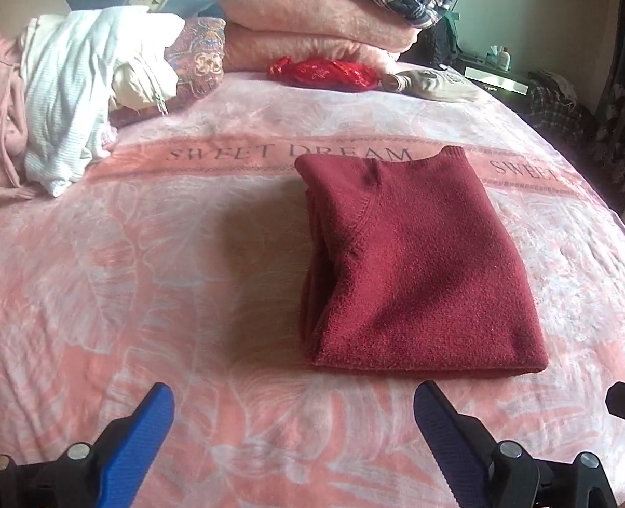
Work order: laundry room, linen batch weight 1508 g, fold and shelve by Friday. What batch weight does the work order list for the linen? The work order lists a linen batch weight of 1508 g.
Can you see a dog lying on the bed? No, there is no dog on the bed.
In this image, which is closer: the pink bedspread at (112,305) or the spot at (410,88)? The pink bedspread at (112,305)
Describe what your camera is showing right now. A folded dark red garment lies on a bed with a pink and white leaf-patterned cover, with pillows and piles of clothes behind it and gripper fingers in the foreground.
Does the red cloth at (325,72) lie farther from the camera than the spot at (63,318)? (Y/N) Y
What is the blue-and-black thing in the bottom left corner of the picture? One of your gripper's fingers
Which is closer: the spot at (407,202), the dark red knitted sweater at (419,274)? The dark red knitted sweater at (419,274)
